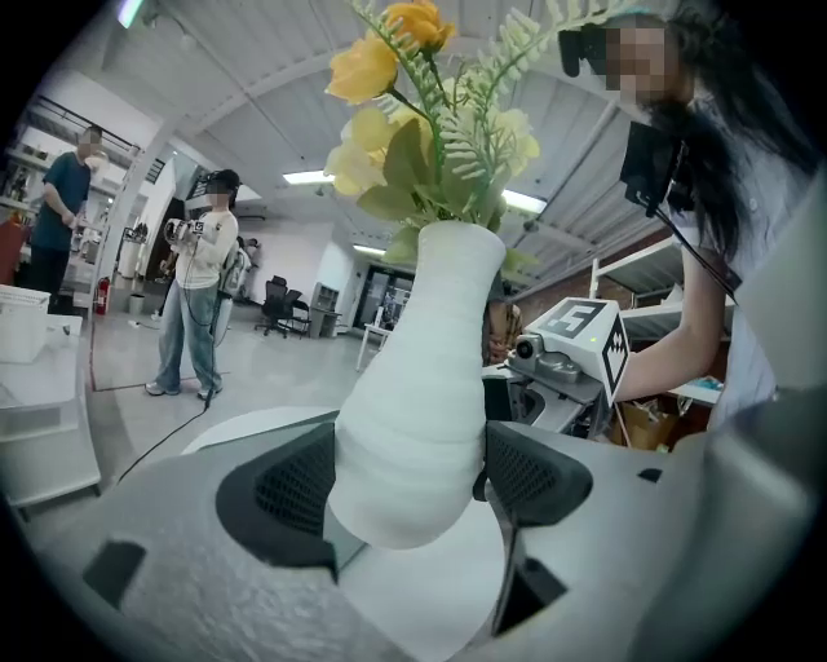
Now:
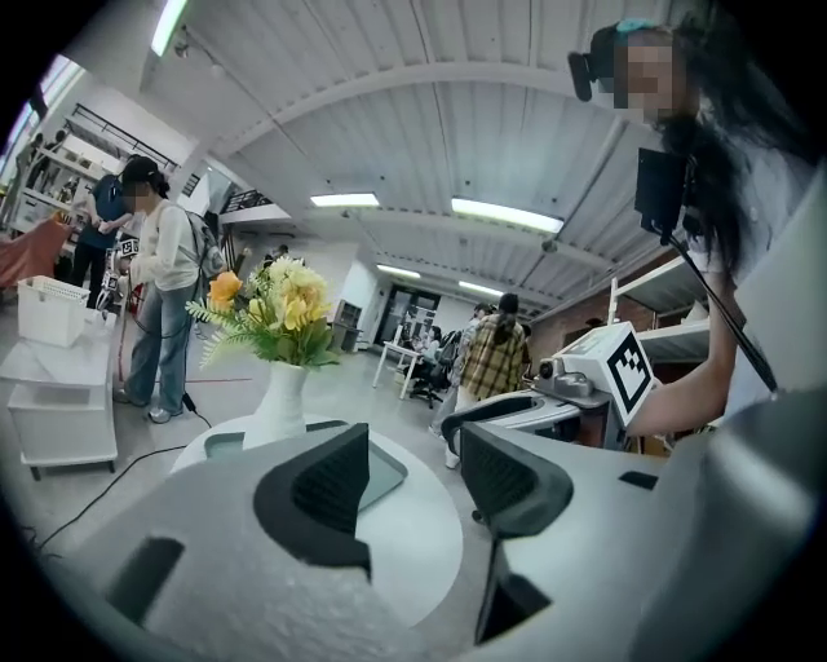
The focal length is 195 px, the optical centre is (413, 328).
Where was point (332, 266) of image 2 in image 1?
[306, 249]
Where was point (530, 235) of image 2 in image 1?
[511, 215]
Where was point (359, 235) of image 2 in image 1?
[335, 215]
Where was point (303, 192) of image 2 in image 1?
[275, 170]
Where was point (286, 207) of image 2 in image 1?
[256, 187]
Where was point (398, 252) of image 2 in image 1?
[375, 232]
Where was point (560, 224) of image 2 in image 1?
[542, 204]
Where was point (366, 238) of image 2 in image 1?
[341, 218]
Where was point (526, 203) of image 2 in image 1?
[509, 183]
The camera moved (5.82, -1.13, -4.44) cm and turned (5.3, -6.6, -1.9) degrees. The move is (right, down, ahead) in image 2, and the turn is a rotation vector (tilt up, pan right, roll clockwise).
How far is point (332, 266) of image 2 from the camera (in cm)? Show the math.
Match in image 1: (306, 249)
Lens distortion: too large to triangulate
Depth ~ 467.4 cm
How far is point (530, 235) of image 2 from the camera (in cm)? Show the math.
Match in image 1: (511, 215)
Lens distortion: too large to triangulate
Depth ~ 245.8 cm
